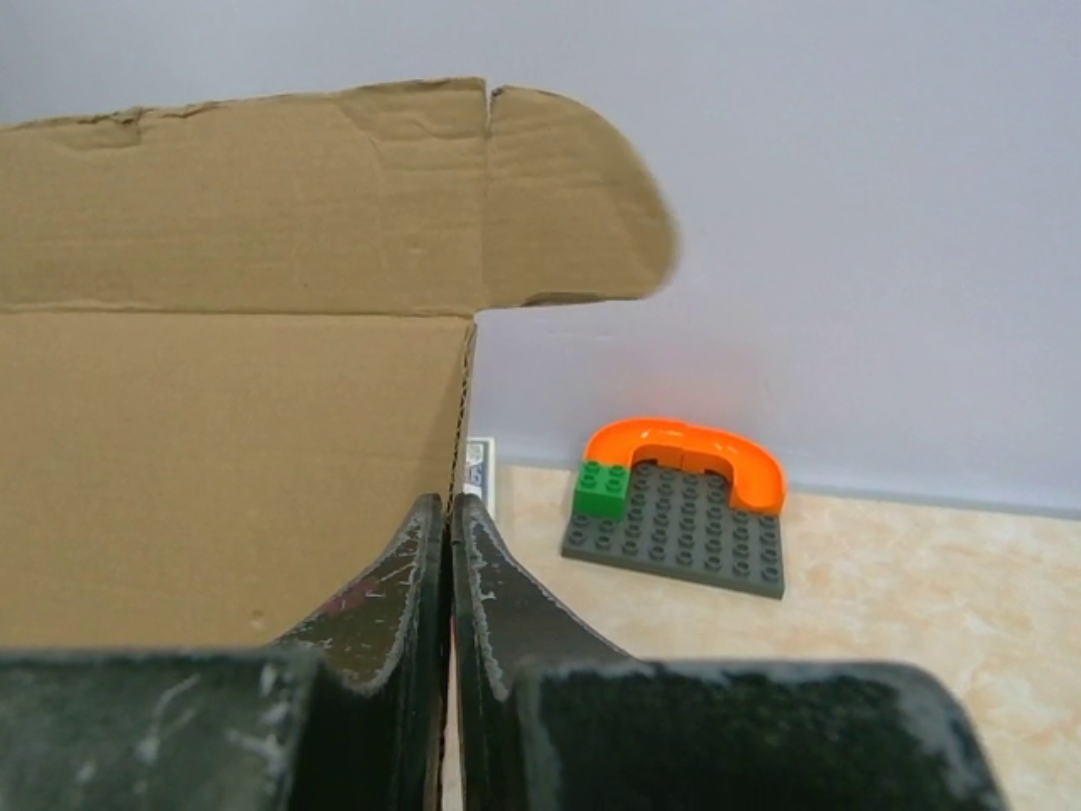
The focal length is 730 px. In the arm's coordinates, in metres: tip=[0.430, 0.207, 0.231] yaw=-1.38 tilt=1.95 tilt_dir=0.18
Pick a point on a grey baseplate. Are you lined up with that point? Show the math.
Grey baseplate: pixel (678, 524)
Going straight down, the gripper lands: below the picture
Offset right in the picture ≈ 0.130 m
Offset up in the picture ≈ 0.246 m
Picture right, in the arm's axes = (cos(yaw), sin(yaw)) = (cos(-1.38), sin(-1.38)) = (0.190, -0.982)
Picture up, in the arm's axes = (-sin(yaw), cos(yaw)) = (0.982, 0.190)
Move = offset right * picture right + offset up * picture up = 0.130 * (0.190, -0.982) + 0.246 * (0.982, 0.190) = (0.266, -0.081) m
Target = tip + move = (0.430, 0.207) + (0.266, -0.081) = (0.696, 0.126) m
Distance to move = sqrt(0.266^2 + (-0.081)^2) = 0.278 m
Lined up (within 0.02 m)? 0.278 >= 0.02, so no
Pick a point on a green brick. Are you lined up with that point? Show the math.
Green brick: pixel (600, 490)
Going straight down, the gripper lands: below the picture
Offset right in the picture ≈ 0.082 m
Offset up in the picture ≈ 0.257 m
Picture right, in the arm's axes = (cos(yaw), sin(yaw)) = (cos(-1.38), sin(-1.38)) = (0.190, -0.982)
Picture up, in the arm's axes = (-sin(yaw), cos(yaw)) = (0.982, 0.190)
Move = offset right * picture right + offset up * picture up = 0.082 * (0.190, -0.982) + 0.257 * (0.982, 0.190) = (0.268, -0.032) m
Target = tip + move = (0.430, 0.207) + (0.268, -0.032) = (0.698, 0.175) m
Distance to move = sqrt(0.268^2 + (-0.032)^2) = 0.270 m
Lined up (within 0.02 m)? 0.270 >= 0.02, so no
